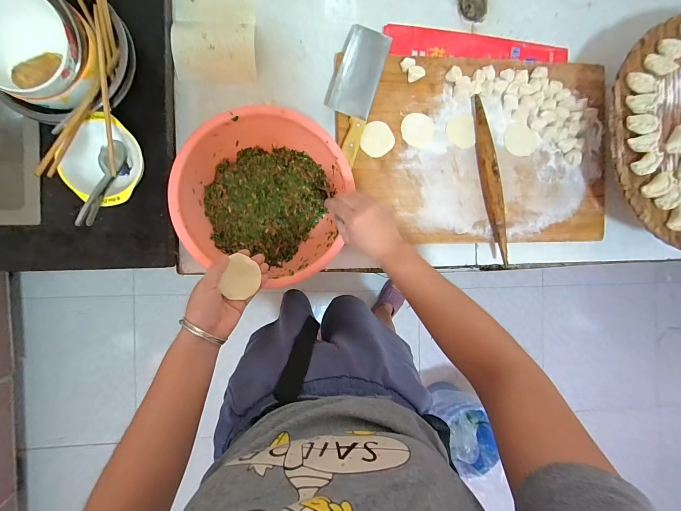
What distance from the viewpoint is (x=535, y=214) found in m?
0.639

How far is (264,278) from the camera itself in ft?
1.483

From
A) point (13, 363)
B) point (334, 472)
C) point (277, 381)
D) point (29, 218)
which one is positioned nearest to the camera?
point (334, 472)

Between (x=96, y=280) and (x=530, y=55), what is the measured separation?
1.599 metres

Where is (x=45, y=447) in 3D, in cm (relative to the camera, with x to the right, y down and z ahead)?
(-120.6, 78.3, 123.9)

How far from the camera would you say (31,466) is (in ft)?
3.993

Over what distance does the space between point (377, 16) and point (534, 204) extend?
50.2 centimetres

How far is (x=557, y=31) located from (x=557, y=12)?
3.8cm

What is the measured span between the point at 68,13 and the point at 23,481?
1734 millimetres

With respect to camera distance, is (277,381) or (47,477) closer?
(277,381)

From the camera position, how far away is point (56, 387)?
4.080 ft

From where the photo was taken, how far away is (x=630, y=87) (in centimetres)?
53.6

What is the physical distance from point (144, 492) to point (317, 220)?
44.8 cm

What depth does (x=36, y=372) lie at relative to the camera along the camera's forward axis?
3.984ft

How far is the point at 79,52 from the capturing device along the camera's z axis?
0.418 m

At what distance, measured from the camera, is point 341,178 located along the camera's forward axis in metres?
0.530

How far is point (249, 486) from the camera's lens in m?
0.232

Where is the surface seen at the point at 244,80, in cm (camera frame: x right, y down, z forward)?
(-18.5, -33.5, 58.3)

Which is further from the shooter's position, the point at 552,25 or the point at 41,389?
the point at 41,389

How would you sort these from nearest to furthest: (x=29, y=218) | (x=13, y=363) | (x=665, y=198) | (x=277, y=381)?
(x=277, y=381) < (x=29, y=218) < (x=665, y=198) < (x=13, y=363)

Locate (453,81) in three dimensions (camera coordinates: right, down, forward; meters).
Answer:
(0.223, -0.344, 0.598)

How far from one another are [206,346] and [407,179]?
18.02 inches
